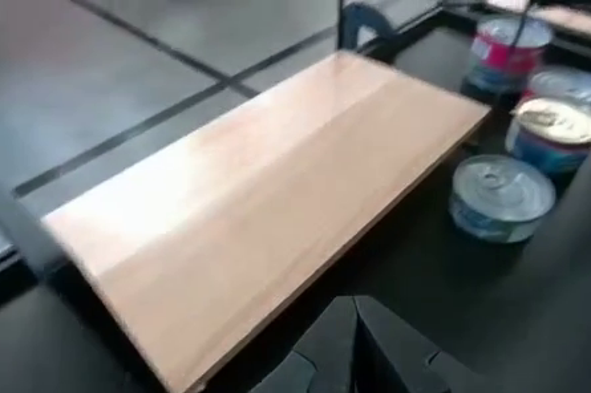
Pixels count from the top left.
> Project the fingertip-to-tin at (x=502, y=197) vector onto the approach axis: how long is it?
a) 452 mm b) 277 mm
b
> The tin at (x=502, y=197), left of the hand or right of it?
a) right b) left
a
